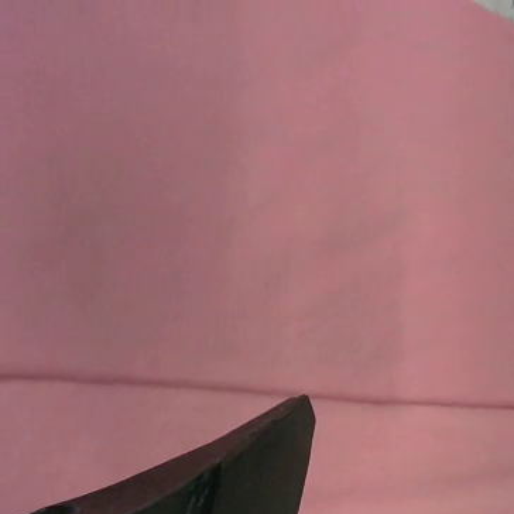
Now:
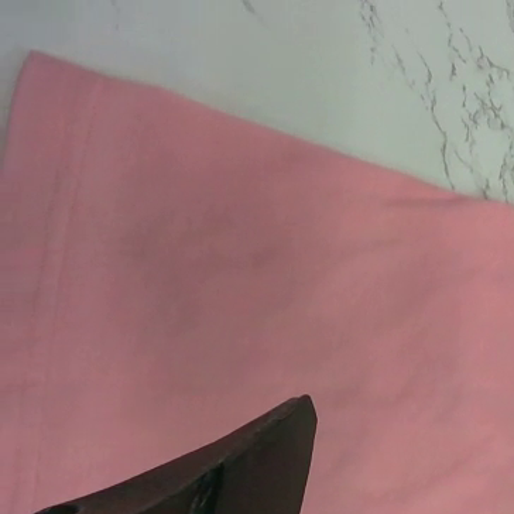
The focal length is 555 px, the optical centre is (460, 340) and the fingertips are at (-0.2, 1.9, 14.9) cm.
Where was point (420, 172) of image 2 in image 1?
out of view
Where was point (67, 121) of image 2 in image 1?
out of view
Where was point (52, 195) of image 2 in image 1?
out of view
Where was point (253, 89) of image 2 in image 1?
out of view
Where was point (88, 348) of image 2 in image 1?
out of view
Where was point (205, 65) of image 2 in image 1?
out of view
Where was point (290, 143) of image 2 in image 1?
out of view
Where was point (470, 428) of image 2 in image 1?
[395, 194]
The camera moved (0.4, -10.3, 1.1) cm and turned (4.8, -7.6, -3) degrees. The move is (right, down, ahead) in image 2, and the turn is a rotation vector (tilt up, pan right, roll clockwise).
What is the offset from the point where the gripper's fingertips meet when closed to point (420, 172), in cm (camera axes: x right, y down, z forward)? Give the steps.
In image 1: out of view, so can't triangulate
Estimated depth ≈ 28.1 cm
Right of the camera = (x - centre x) · depth / focal length = (420 - 460) · 28.1 / 555 = -2.0 cm
Down from the camera = (y - centre y) · depth / focal length = (172 - 340) · 28.1 / 555 = -8.5 cm
From the fingertips = (right, down, depth) - fingertips = (-2.0, -8.5, 28.1) - (-0.2, 1.9, 14.9) = (-1.8, -10.4, 13.2) cm
If I closed now, would that point be between the fingertips? no
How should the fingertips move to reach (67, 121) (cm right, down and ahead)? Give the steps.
In image 1: out of view, so can't triangulate
Estimated depth ≈ 20.0 cm
Right of the camera ≈ -14.4 cm
Down from the camera ≈ -8.0 cm
From the fingertips = (right, down, depth) - fingertips = (-14.4, -8.0, 20.0) - (-0.2, 1.9, 14.9) = (-14.2, -9.9, 5.1) cm
If I closed now, would that point be between the fingertips? no
